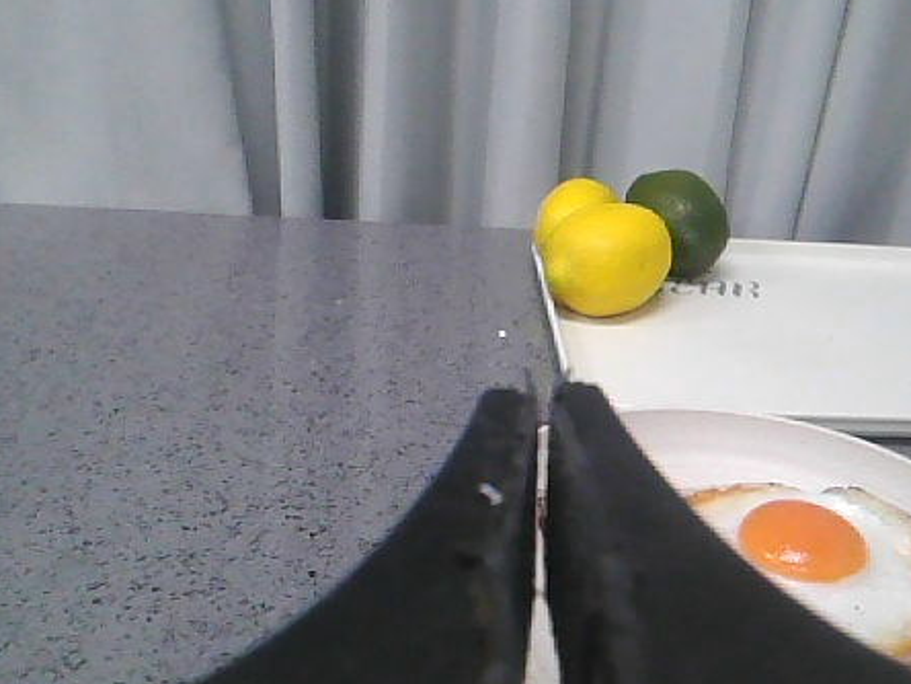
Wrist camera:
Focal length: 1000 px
Operator: The tray at <858, 339> stays where it is. Does the dimpled yellow lemon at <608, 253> need to be moved left or right to reach it?
1. left 2. right
Robot: 2
Operator: Does the dimpled yellow lemon have a width below 2 inches?
1. No 2. Yes
Robot: 1
